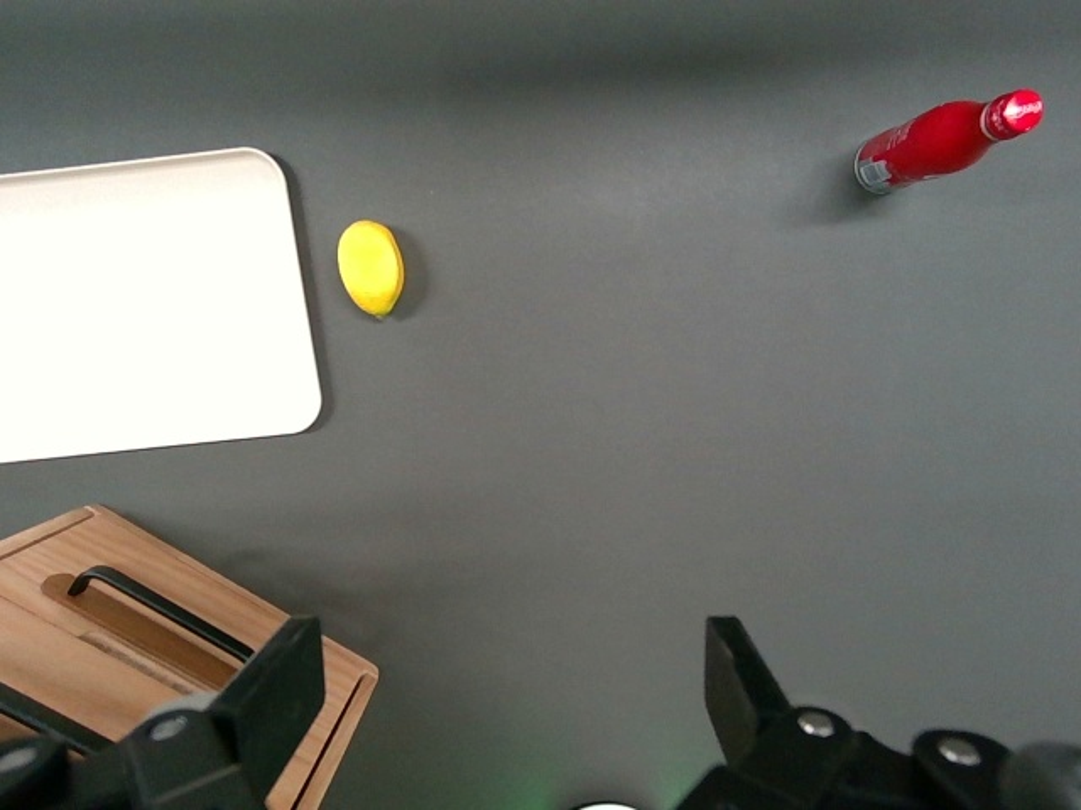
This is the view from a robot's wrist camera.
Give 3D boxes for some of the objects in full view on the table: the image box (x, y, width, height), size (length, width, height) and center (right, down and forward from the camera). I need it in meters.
1. red bottle: [855, 89, 189, 105]; [0.042, 0.042, 0.194]; [0.295, -0.200, 0.504] m
2. yellow lemon: [338, 221, 66, 96]; [0.081, 0.052, 0.042]; [-0.150, -0.125, 0.596] m

